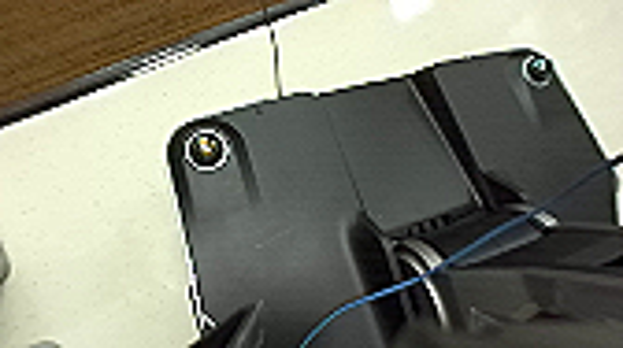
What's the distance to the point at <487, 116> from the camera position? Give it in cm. 53.3 centimetres
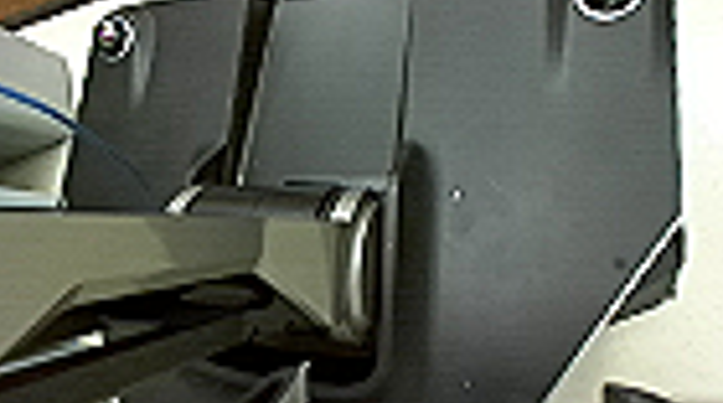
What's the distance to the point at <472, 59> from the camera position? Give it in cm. 42.0 centimetres
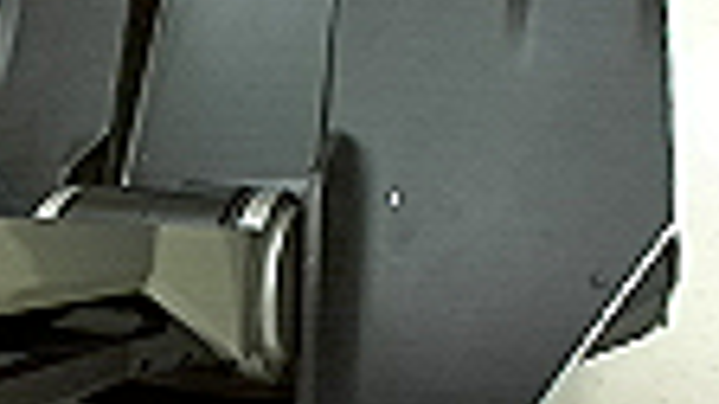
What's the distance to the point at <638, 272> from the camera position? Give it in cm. 36.9 centimetres
